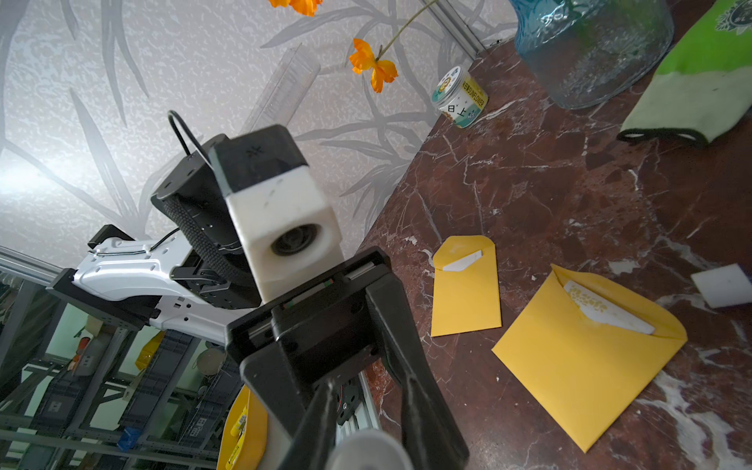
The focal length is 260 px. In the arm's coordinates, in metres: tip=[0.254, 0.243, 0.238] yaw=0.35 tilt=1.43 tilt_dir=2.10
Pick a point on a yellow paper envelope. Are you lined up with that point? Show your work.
Yellow paper envelope: at (583, 364)
Going straight down, the gripper lands: below the picture
Gap right in the picture ~ 0.013 m
Gap up in the picture ~ 0.074 m
Picture right, in the arm's axes = (cos(yaw), sin(yaw)) = (cos(0.35), sin(0.35)) = (0.939, 0.343)
Picture up, in the arm's axes = (-sin(yaw), cos(yaw)) = (-0.343, 0.939)
Move = gap right * picture right + gap up * picture up = 0.013 * (0.939, 0.343) + 0.074 * (-0.343, 0.939) = (-0.013, 0.074) m
Goal = tip + move = (0.254, 0.243) + (-0.013, 0.074) = (0.241, 0.317) m
Length of the move = sqrt((-0.013)**2 + 0.074**2) = 0.075 m
Lined up (within 0.02 m)? 0.075 >= 0.02, so no
